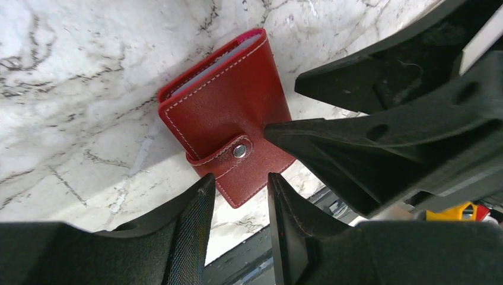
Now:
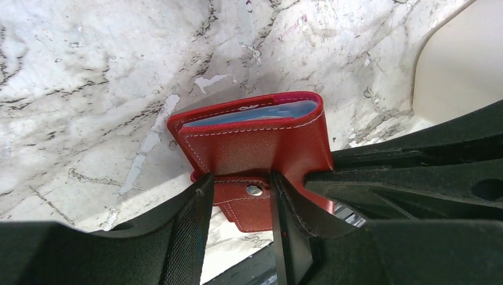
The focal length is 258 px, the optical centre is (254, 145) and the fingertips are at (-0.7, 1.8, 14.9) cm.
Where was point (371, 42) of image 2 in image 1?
[348, 40]
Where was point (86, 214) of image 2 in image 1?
[98, 194]
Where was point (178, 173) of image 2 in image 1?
[177, 154]
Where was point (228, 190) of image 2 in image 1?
[218, 165]
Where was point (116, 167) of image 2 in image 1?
[126, 150]
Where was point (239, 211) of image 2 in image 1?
[230, 184]
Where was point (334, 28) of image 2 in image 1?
[316, 26]
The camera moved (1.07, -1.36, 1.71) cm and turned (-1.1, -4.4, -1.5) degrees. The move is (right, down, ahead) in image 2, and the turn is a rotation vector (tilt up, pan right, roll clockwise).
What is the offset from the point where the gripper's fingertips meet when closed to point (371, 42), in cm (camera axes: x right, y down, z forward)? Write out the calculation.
Match in image 1: (348, 40)
Lens distortion: small
With the camera's turn undone = (348, 40) rotated by (1.1, 4.4, 1.5) degrees = (375, 34)
Disparity in y = 34 − 42 = -8 px, too small to triangulate
Estimated depth ≈ 18.8 cm
Right of the camera = (x − centre x) × depth ÷ focal length = (371 − 254) × 18.8 ÷ 258 = 8.5 cm
Down from the camera = (y − centre y) × depth ÷ focal length = (42 − 145) × 18.8 ÷ 258 = -7.5 cm
From the fingertips = (right, down, depth) − fingertips = (8.5, -7.5, 18.8) − (-0.7, 1.8, 14.9) = (9.2, -9.3, 3.9) cm
Between the fingers? no
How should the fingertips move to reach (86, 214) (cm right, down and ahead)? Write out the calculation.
Match in image 1: (98, 194)
Lens distortion: small
With the camera's turn undone = (98, 194) rotated by (1.1, 4.4, 1.5) degrees = (123, 183)
Disparity in x = 123 − 86 = 37 px
Pixels from centre = 123 − 254 = -131 px
Depth = (focal length × move right − pixels from centre × move ahead) ÷ disparity = (258 × 1.07 − (-131) × 1.71) ÷ 37 = (276.06 − (-224.01)) ÷ 37 = 500.07 ÷ 37 = 13.5 cm
Right of the camera = (x − centre x) × depth ÷ focal length = (86 − 254) × 13.5 ÷ 258 = -8.8 cm
Down from the camera = (y − centre y) × depth ÷ focal length = (214 − 145) × 13.5 ÷ 258 = 3.6 cm
From the fingertips = (right, down, depth) − fingertips = (-8.8, 3.6, 13.5) − (-0.7, 1.8, 14.9) = (-8.1, 1.8, -1.4) cm
Between the fingers? no
